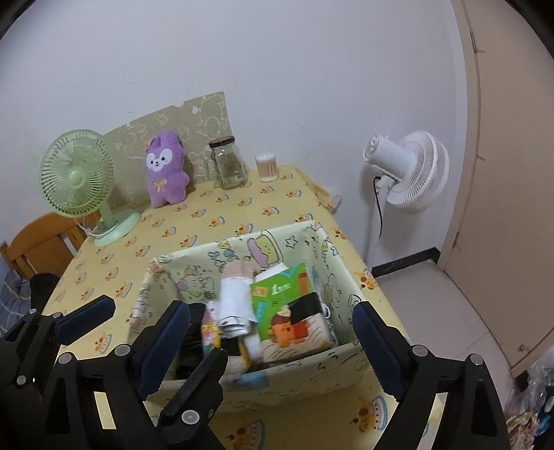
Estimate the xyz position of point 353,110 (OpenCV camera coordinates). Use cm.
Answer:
(26.1, -39.7, 67.0)

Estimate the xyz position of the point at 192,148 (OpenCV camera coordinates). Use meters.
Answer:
(-0.264, -0.247, 0.650)

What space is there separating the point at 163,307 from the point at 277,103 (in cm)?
63.9

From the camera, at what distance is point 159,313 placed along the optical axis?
0.196 m

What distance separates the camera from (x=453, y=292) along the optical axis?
3.143 feet

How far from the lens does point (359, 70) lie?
1.952 feet

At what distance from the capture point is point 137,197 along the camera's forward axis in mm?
685

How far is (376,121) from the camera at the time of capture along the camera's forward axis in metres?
0.702

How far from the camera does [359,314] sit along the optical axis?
9.9cm

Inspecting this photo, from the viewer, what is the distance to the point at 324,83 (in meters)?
0.611

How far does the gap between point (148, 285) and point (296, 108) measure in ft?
2.134

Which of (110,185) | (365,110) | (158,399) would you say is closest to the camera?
(158,399)

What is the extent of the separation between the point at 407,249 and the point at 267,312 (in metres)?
1.183

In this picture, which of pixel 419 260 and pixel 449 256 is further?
pixel 419 260

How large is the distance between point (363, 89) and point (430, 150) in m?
0.310

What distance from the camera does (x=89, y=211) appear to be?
0.422m

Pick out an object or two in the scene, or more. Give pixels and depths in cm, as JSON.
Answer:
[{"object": "storage box", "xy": [309, 382], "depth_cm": 12.9}]

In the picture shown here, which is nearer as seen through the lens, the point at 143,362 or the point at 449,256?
the point at 143,362
